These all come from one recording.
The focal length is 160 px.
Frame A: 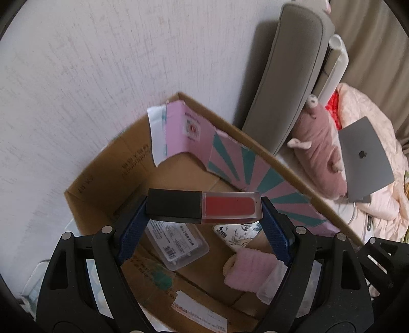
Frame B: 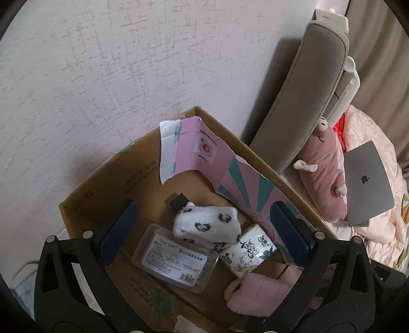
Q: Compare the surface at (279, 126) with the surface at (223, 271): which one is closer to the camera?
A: The surface at (223, 271).
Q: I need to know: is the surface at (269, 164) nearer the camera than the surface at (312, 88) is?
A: No
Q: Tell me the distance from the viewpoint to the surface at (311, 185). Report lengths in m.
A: Estimated at 0.390 meters.
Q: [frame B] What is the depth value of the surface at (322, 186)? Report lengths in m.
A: Somewhere near 0.368 meters.
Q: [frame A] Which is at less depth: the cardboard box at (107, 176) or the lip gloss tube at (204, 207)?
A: The lip gloss tube, I think.
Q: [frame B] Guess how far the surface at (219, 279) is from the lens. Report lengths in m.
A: Approximately 0.174 meters.
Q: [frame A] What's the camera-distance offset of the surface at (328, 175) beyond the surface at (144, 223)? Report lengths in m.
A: by 0.285 meters
